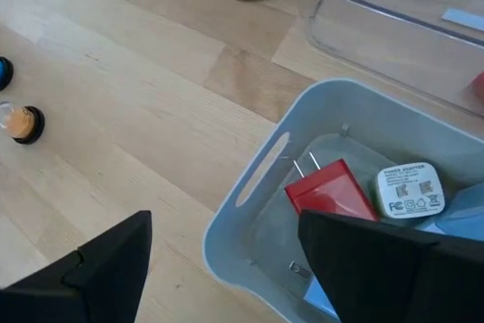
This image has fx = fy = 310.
**Question:** To wedge a folded napkin into the gap between the white adapter and the red plug, which side of the white adapter should it go against, from the camera's view: right or left?
**Answer:** left

**Question:** If a line-scan sensor read this frame column by column starting from the right edge, which would it capture first, the red plug or the white adapter?
**Answer:** the white adapter

